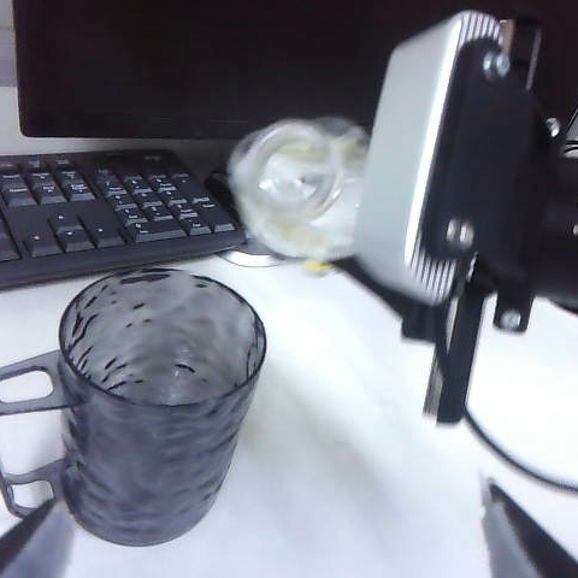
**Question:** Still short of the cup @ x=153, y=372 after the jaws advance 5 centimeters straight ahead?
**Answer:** yes

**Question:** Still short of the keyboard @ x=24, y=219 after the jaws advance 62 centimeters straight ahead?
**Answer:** no

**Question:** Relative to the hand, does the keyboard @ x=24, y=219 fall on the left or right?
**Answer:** left

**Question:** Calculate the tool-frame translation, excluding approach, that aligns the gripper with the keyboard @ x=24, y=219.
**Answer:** left: 18.3 centimeters, then down: 5.0 centimeters

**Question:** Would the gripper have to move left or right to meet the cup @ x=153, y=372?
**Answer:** left

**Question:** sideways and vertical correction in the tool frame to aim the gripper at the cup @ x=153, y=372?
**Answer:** left: 6.1 centimeters, then down: 5.6 centimeters

